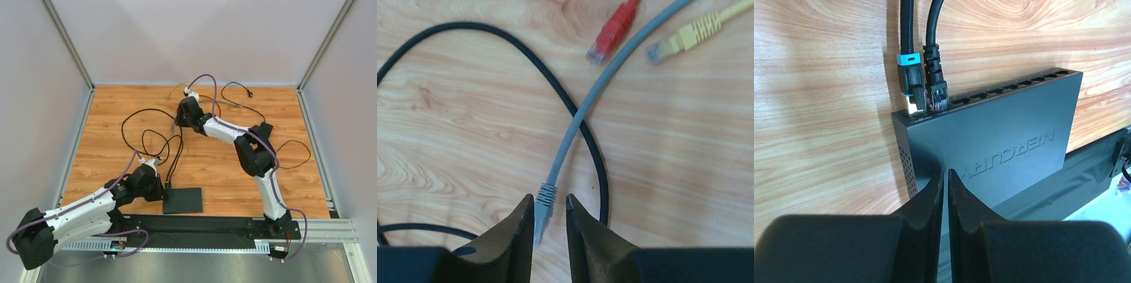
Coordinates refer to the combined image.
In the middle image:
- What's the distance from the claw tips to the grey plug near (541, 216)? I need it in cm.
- 5.5 cm
